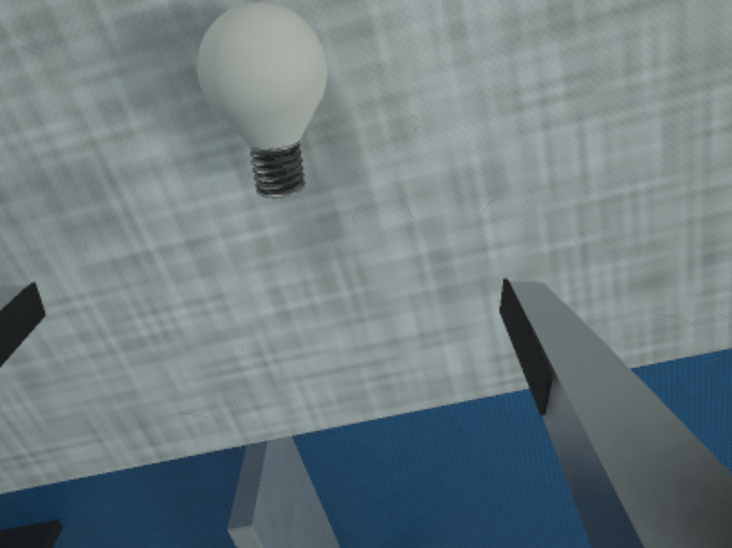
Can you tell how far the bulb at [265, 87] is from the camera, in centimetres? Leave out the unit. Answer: 13.8
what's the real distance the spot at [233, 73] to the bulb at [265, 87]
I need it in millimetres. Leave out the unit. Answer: 9
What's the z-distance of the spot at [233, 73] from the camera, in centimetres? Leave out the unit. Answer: 13.6
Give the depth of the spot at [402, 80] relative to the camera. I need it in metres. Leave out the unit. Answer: 0.174
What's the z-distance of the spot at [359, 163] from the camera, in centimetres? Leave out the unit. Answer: 19.0
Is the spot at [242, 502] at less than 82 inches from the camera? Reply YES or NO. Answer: YES
